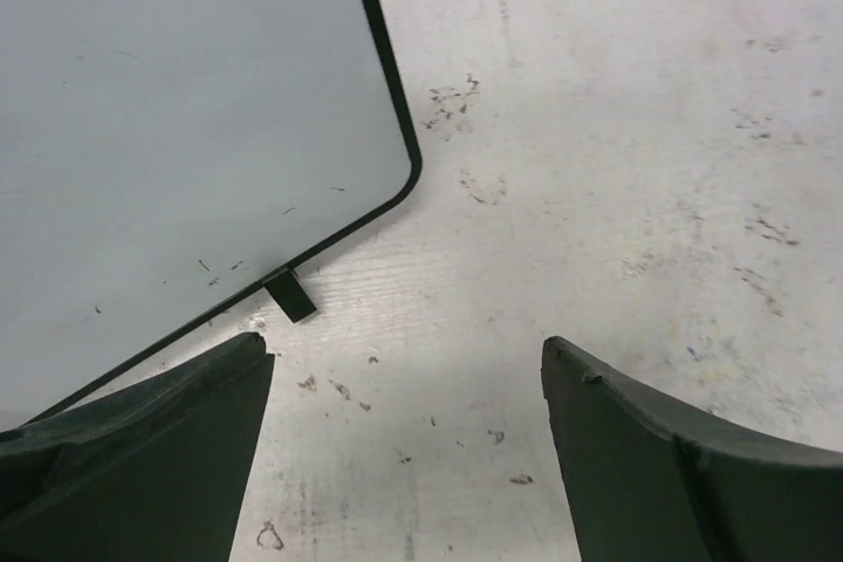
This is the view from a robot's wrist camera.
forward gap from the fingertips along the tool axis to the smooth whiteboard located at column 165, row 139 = 50mm
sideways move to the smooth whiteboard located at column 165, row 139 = left by 73mm
